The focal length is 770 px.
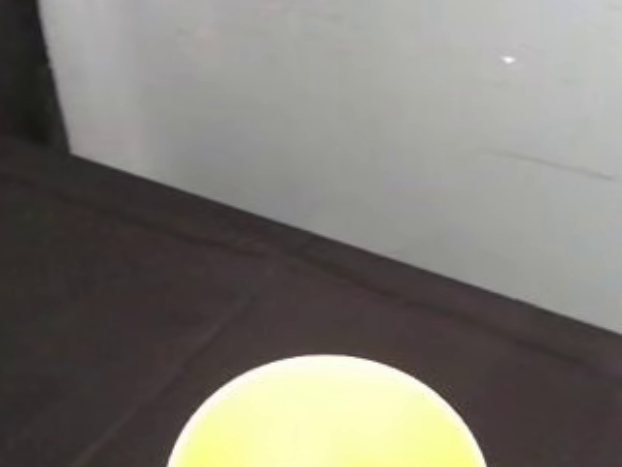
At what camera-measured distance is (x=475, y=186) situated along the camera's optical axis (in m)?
0.77

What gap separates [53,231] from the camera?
1.832 ft

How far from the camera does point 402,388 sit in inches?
6.19

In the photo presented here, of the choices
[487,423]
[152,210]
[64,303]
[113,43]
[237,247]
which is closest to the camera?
[487,423]

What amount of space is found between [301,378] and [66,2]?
92.3 centimetres

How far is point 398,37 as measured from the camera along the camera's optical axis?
0.74m

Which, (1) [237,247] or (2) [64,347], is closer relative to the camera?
(2) [64,347]

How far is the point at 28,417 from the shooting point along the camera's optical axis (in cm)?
40.6

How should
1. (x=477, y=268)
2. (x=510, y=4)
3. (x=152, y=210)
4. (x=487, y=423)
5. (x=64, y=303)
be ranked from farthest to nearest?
(x=477, y=268) → (x=510, y=4) → (x=152, y=210) → (x=64, y=303) → (x=487, y=423)

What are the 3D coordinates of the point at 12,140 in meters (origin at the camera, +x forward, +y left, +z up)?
(0.686, 0.271, 0.084)

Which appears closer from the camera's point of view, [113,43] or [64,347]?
[64,347]

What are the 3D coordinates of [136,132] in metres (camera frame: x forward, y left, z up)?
(1.019, 0.233, 0.133)

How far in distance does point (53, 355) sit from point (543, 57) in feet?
1.54

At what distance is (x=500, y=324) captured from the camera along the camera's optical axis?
0.46 meters

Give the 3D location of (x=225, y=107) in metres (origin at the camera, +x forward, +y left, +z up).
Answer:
(0.904, 0.101, 0.147)

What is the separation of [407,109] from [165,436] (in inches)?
18.62

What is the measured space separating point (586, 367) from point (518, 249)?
0.36 meters

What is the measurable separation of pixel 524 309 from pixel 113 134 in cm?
72.7

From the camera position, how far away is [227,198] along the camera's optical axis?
3.214 feet

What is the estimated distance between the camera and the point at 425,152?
78.2cm

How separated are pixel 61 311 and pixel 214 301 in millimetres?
99

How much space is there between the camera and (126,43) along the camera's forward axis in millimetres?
944

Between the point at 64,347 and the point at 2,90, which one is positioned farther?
the point at 2,90
